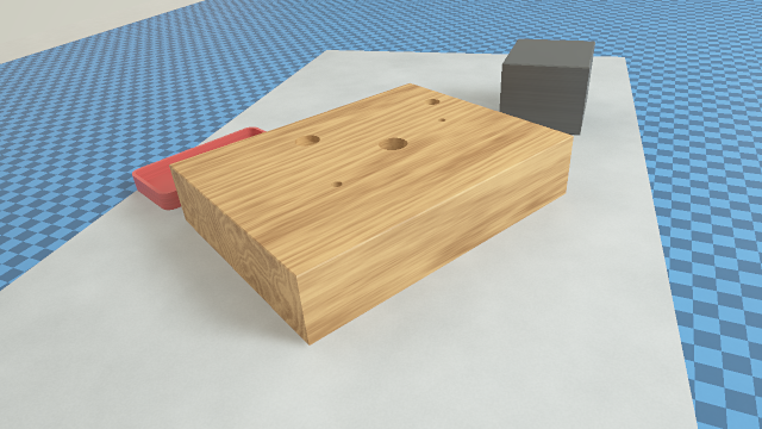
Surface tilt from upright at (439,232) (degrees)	0
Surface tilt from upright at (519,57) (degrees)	89
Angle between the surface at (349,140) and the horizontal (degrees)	0
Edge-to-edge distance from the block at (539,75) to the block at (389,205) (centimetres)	4
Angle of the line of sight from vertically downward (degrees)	58
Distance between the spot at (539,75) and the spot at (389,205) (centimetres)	16
